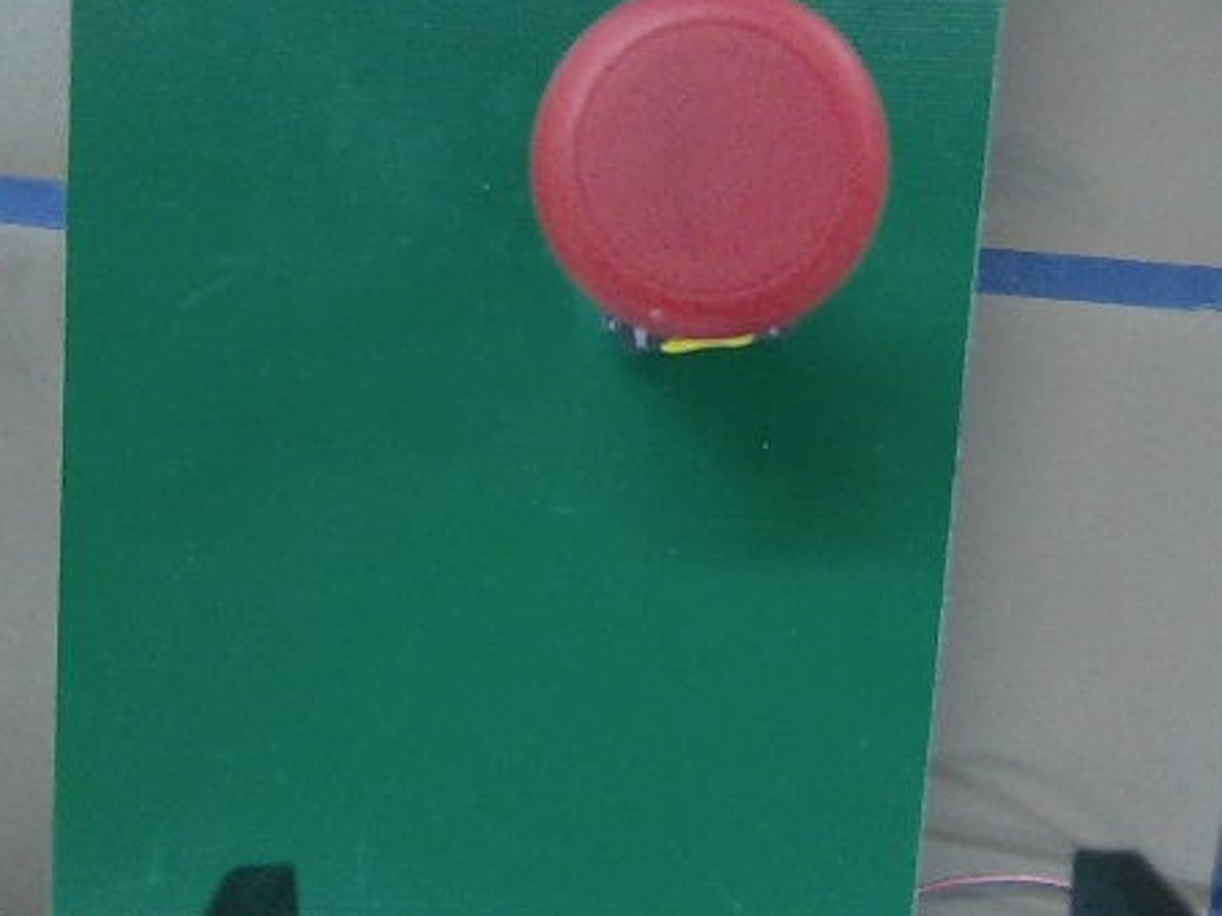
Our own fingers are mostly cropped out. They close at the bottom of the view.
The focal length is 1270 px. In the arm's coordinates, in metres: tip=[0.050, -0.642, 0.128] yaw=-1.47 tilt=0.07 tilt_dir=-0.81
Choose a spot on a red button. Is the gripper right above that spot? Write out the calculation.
Red button: pixel (714, 124)
Spot straight below the gripper: (635, 741)
Offset right in the picture ≈ 0.005 m
Offset up in the picture ≈ 0.094 m
Picture right, in the arm's axes = (cos(yaw), sin(yaw)) = (cos(-1.47), sin(-1.47)) = (0.101, -0.995)
Picture up, in the arm's axes = (-sin(yaw), cos(yaw)) = (0.995, 0.101)
Move = offset right × picture right + offset up × picture up = 0.005 × (0.101, -0.995) + 0.094 × (0.995, 0.101) = (0.094, 0.005) m
New position = tip + move = (0.050, -0.642) + (0.094, 0.005) = (0.144, -0.637) m
Distance to move = √(0.094² + 0.005²) = 0.094 m
Lined up (within 0.02 m)? 0.094 ≥ 0.02, so no
